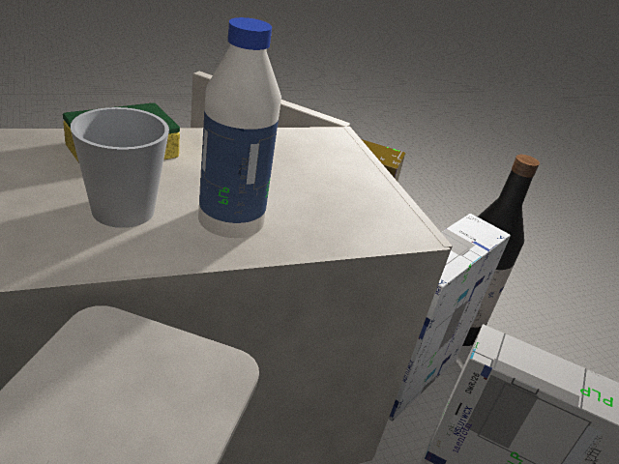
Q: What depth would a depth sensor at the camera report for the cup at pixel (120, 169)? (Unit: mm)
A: Its depth is about 422 millimeters.
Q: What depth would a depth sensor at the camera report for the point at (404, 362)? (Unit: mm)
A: Its depth is about 591 millimeters.
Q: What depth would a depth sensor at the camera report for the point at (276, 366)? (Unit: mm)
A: Its depth is about 526 millimeters.
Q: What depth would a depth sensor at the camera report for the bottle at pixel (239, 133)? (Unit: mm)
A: Its depth is about 420 millimeters.
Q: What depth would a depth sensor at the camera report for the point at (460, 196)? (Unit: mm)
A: Its depth is about 1266 millimeters.
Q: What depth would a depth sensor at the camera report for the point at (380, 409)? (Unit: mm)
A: Its depth is about 628 millimeters.
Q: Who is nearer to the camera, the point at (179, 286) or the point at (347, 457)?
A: The point at (179, 286).
